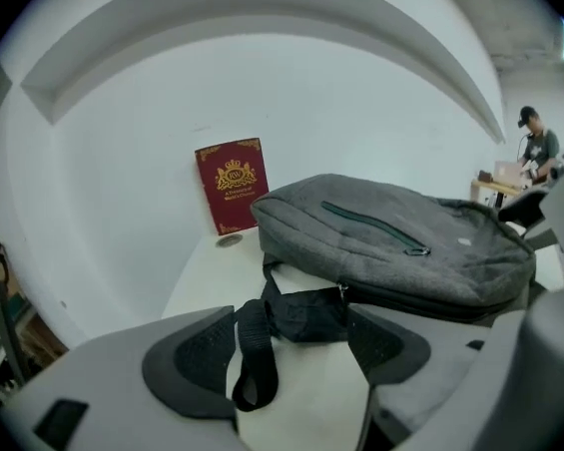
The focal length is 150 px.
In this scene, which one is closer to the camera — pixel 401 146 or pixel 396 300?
pixel 396 300

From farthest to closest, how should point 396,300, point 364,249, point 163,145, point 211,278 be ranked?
point 163,145, point 211,278, point 364,249, point 396,300

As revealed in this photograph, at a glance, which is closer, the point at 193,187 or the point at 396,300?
the point at 396,300

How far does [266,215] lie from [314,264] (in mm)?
109

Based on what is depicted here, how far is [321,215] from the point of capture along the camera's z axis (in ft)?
0.703

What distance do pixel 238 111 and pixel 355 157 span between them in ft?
1.276

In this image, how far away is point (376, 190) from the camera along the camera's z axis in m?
0.234

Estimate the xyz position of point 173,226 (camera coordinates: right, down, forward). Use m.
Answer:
(-0.313, 0.001, 0.387)

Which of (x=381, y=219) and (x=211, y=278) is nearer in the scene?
(x=381, y=219)

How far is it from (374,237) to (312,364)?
0.517 feet

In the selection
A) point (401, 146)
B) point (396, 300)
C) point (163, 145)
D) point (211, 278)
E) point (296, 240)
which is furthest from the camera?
point (401, 146)

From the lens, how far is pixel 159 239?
38.5cm

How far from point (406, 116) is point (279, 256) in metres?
0.779

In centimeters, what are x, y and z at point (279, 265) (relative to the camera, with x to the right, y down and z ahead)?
(-0.5, 6.2, 22.5)

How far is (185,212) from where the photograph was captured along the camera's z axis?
0.384 meters

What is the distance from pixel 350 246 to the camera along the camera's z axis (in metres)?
0.155

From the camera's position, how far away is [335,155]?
0.441m

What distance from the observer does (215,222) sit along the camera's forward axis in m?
0.381

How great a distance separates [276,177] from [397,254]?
35.9cm

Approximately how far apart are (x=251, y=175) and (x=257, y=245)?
0.591 ft

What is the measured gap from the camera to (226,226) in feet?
1.278

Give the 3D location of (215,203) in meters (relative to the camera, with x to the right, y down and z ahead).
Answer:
(-0.168, -0.057, 0.365)

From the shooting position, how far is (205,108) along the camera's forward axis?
31.4cm
